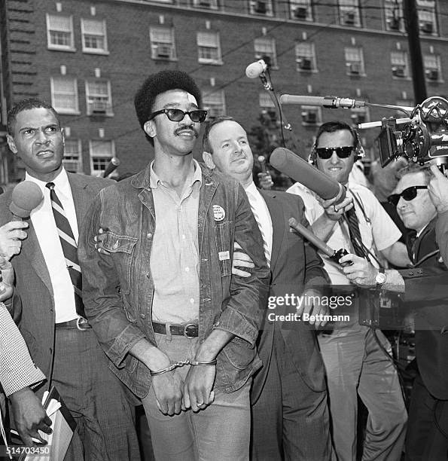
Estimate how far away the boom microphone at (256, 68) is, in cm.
362.5
